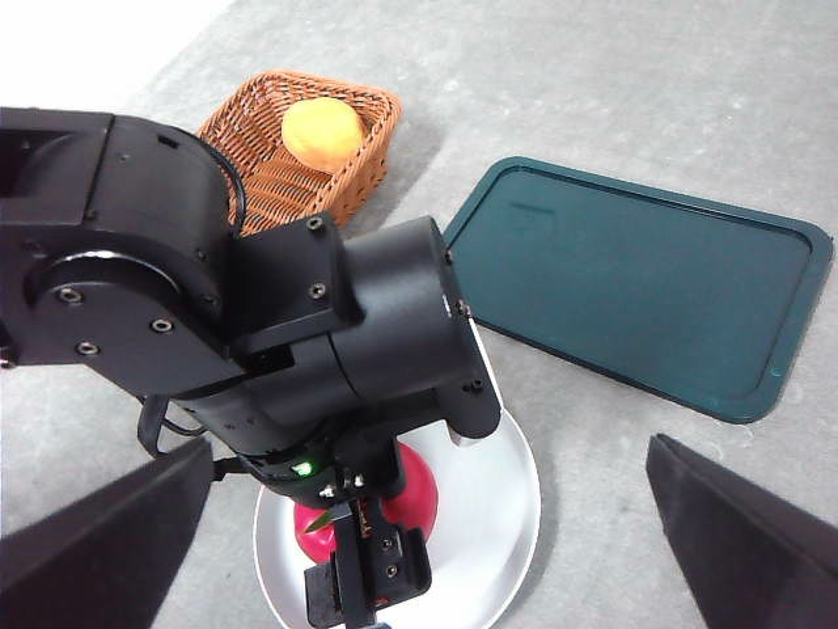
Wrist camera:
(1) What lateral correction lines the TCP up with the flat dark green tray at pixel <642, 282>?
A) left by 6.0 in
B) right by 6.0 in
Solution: B)
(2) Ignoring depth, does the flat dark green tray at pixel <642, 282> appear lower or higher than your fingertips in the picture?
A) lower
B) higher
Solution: B)
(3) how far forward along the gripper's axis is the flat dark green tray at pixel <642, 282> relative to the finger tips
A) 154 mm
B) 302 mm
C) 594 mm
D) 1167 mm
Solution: B)
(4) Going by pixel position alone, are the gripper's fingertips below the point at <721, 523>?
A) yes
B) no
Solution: B)
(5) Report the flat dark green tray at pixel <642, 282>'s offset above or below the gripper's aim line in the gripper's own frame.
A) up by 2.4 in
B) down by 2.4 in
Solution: B)
